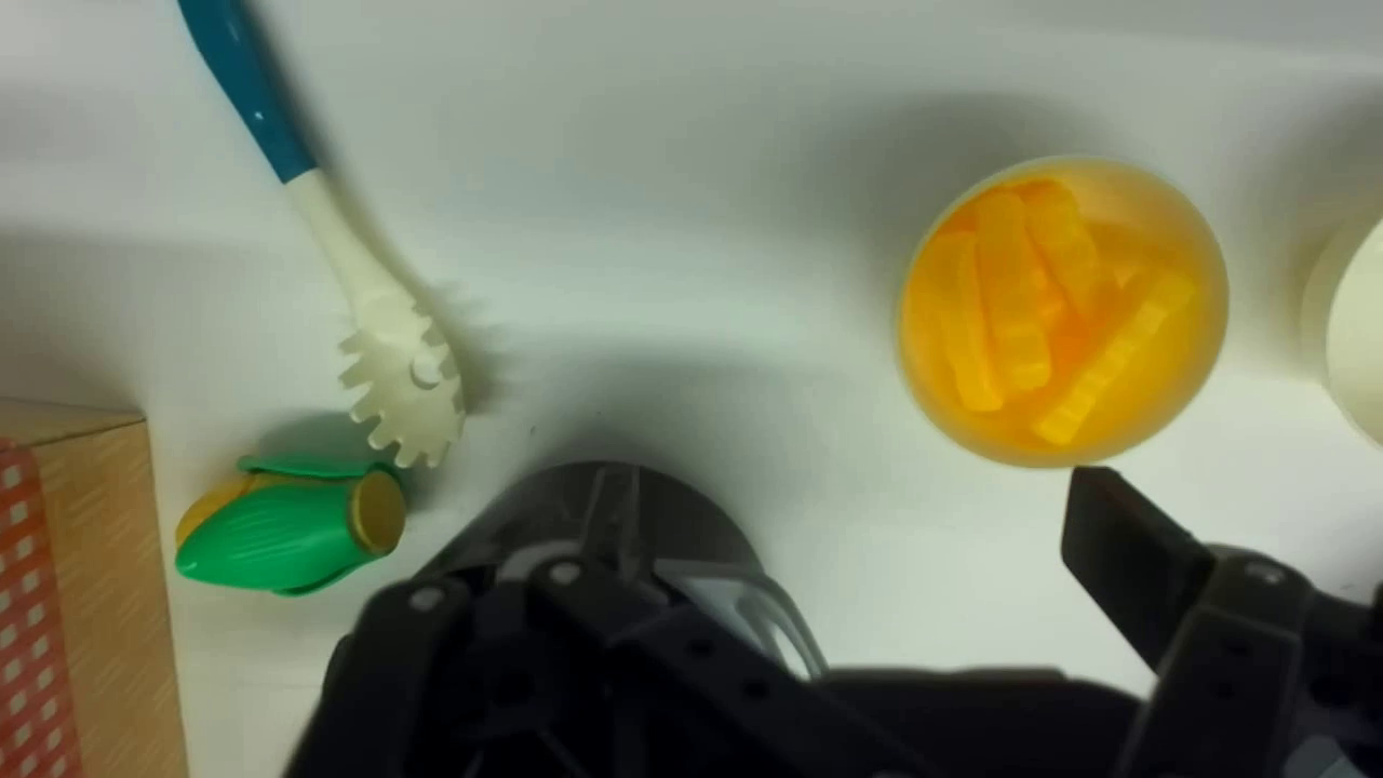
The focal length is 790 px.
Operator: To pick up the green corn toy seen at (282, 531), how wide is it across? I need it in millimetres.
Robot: 45
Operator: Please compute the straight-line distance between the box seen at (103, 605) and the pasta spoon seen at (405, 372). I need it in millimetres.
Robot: 126
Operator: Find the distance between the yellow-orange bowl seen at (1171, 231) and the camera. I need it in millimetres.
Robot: 192
